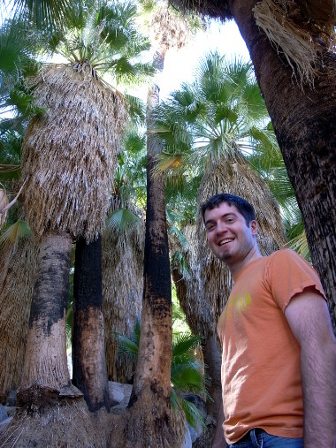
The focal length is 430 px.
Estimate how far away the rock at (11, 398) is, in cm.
864.1
